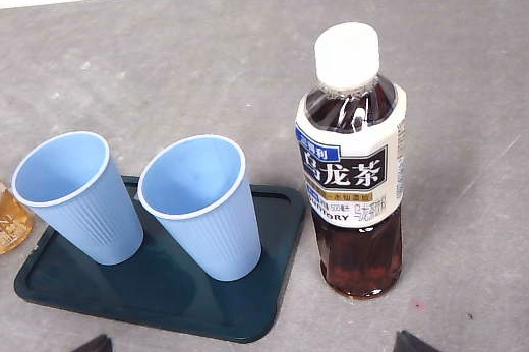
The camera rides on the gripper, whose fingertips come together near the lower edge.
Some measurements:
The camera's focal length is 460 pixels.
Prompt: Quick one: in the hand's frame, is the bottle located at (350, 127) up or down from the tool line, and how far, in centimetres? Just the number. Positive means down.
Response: -3.9

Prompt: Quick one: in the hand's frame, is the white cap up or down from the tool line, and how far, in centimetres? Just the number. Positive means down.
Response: -7.8

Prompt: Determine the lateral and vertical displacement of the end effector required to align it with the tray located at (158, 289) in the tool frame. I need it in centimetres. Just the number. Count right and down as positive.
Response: [-8.5, 12.0]

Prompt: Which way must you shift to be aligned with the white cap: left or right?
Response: right

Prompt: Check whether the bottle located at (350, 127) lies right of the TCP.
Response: yes

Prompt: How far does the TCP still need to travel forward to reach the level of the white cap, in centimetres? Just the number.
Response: 13.5

